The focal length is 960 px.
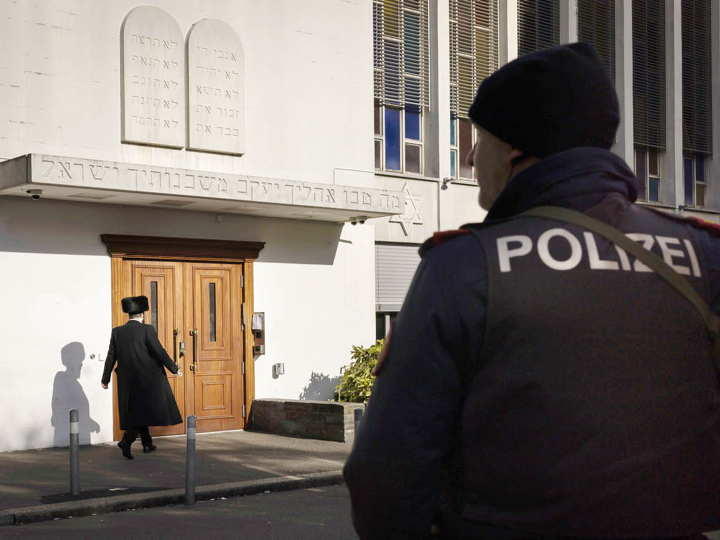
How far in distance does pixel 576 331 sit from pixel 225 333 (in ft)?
43.9

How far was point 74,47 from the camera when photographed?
12.9 m

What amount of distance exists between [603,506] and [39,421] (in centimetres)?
1205

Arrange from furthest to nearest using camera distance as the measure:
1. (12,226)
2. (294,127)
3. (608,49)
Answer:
(608,49) → (294,127) → (12,226)

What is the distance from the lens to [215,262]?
47.4 feet

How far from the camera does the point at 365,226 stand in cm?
1624

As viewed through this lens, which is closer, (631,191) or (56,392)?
(631,191)

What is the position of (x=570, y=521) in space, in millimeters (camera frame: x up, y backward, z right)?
(-383, -1470, 321)

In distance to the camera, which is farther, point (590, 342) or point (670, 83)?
point (670, 83)

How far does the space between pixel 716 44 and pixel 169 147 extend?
52.2ft

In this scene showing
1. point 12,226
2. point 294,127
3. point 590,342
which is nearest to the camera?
point 590,342

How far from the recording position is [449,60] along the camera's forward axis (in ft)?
61.6

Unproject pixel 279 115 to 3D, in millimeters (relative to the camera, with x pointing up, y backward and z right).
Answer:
(2399, -14940, -1244)

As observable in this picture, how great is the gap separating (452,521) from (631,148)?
21508mm

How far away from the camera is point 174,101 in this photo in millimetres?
13751

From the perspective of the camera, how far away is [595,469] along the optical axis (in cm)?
147

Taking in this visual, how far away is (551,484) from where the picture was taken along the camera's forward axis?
4.83ft

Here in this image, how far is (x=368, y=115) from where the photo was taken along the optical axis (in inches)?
631

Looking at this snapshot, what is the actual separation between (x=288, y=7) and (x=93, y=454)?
24.7 feet

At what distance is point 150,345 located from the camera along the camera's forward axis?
1204 cm

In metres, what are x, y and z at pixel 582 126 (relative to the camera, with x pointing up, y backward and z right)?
(0.25, -1.67, 0.38)

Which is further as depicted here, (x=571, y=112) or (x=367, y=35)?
(x=367, y=35)

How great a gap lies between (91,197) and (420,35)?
8.29 m
